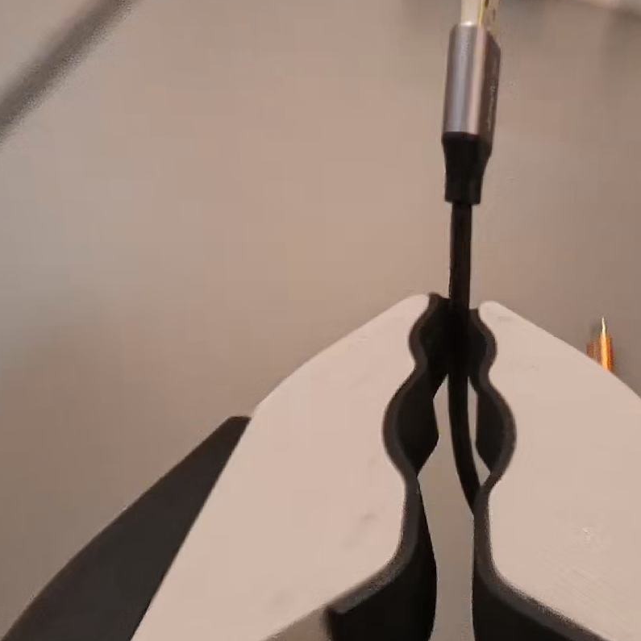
Question: distance camera the grey table at <106, 289>
Answer: Approximately 33.1 centimetres.

Question: quick check: the spot at <278, 67> or the spot at <364, 364> closer to cam?
Answer: The spot at <364, 364>.

Question: Can you tell if the spot at <572, 110> is more than 60 centimetres away from the camera?
Answer: No.

Question: What's the distance to the spot at <62, 580> from the camera position?
Answer: Approximately 7.8 centimetres.

Question: Tell me how far into the scene the spot at <462, 255> sits, measured from the camera.
Answer: Approximately 13.2 centimetres.

Question: The spot at <278, 67> is how far from the grey table at <106, 289>?
Answer: Approximately 15.7 centimetres.

